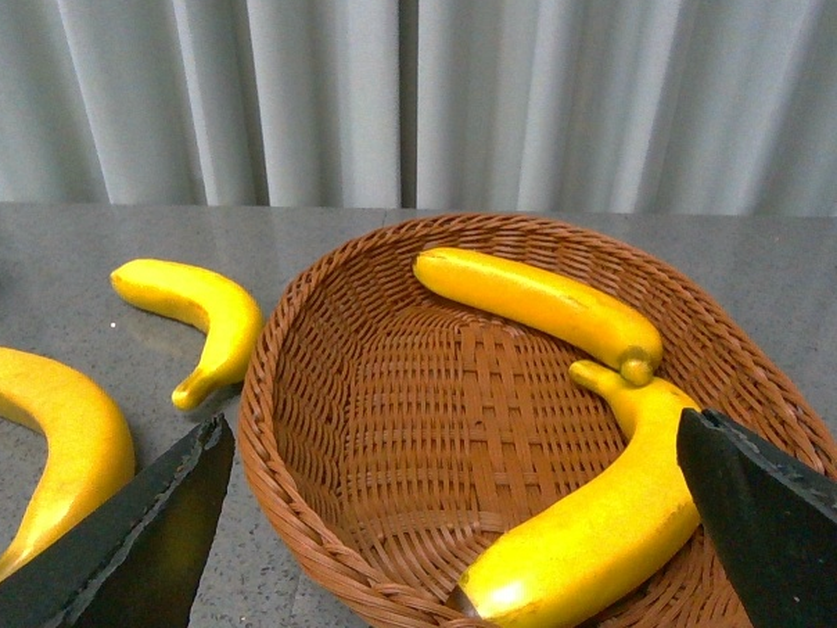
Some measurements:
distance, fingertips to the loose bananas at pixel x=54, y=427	26.5cm
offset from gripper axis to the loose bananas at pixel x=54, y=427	left 18.5cm; down 13.0cm
